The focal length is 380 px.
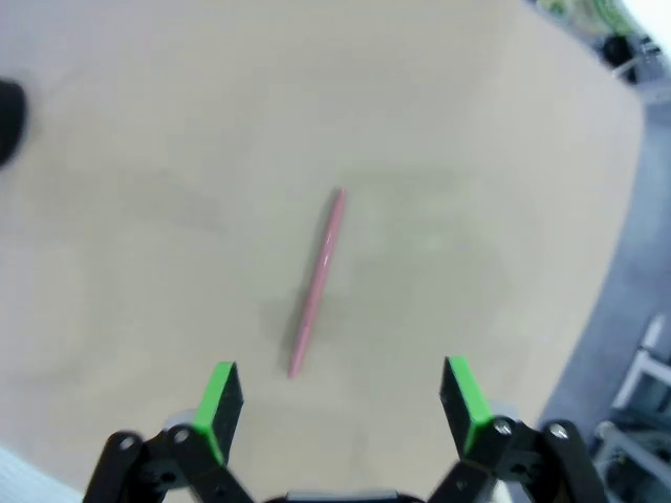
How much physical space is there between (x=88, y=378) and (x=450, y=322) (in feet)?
0.999

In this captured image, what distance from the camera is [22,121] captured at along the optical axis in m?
0.217

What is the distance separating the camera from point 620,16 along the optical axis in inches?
31.77

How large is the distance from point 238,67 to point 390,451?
33.1 cm

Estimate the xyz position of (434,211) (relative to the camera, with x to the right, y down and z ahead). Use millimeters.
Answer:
(73, -37, 271)

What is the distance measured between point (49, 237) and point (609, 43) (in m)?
1.800

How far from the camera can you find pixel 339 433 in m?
0.294

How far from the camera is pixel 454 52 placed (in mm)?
253

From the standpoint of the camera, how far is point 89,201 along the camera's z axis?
0.797 ft

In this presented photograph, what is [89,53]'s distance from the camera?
22.2cm

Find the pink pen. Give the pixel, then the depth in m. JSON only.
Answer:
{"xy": [317, 281], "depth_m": 0.266}

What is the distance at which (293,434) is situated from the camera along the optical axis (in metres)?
0.290

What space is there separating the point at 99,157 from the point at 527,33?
0.360 m

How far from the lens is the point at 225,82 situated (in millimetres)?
241

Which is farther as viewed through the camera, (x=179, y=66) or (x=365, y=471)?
(x=365, y=471)

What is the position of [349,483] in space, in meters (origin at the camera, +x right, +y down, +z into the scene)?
(0.013, 0.201, 0.305)

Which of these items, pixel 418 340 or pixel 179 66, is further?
pixel 418 340

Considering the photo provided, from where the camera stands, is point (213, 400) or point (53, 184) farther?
point (53, 184)
